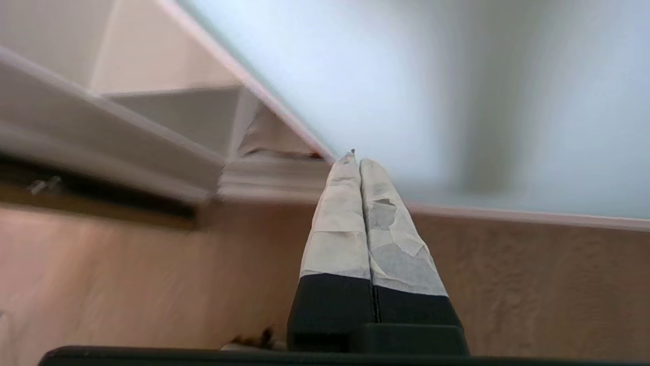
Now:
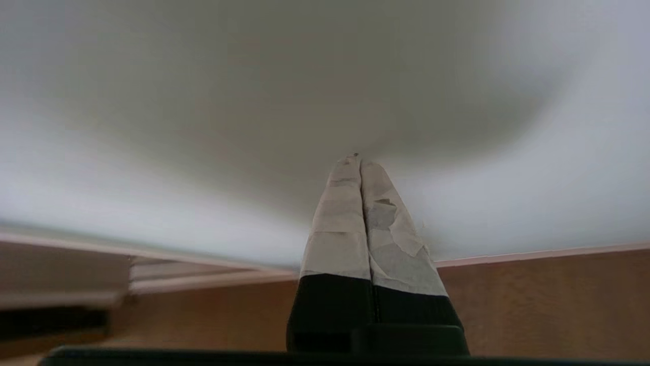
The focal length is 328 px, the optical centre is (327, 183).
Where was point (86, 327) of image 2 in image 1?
[180, 217]
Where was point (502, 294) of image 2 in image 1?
[567, 256]
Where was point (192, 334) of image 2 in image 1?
[263, 240]
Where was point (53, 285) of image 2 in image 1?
[165, 171]
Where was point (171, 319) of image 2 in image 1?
[247, 225]
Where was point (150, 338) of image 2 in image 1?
[228, 237]
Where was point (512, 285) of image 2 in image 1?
[579, 249]
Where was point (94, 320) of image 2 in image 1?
[186, 214]
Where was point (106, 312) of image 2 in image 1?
[196, 208]
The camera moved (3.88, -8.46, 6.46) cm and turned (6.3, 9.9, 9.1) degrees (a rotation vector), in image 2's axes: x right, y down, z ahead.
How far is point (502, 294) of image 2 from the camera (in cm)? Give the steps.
In image 1: (567, 256)
Lens distortion: small
Without the rotation = (567, 256) rotated by (-6.3, -9.9, -9.1) degrees = (504, 253)
Parallax in y = 253 - 294 = -41 px
Pixels from centre = 253 - 183 = 70 px
Depth = (focal length × move down - pixels from centre × move ahead) / parallax = (328 × (-8.46) - 70 × 6.46) / (-41) = (-2774.88 - 452.2) / (-41) = -3227.08 / (-41) = 78.7 cm
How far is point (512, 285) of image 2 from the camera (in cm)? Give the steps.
In image 1: (579, 249)
Lens distortion: small
Without the rotation = (579, 249) rotated by (-6.3, -9.9, -9.1) degrees = (512, 245)
Parallax in y = 245 - 285 = -40 px
Pixels from centre = 245 - 183 = 62 px
Depth = (focal length × move down - pixels from centre × move ahead) / parallax = (328 × (-8.46) - 62 × 6.46) / (-40) = (-2774.88 - 400.52) / (-40) = -3175.4 / (-40) = 79.4 cm
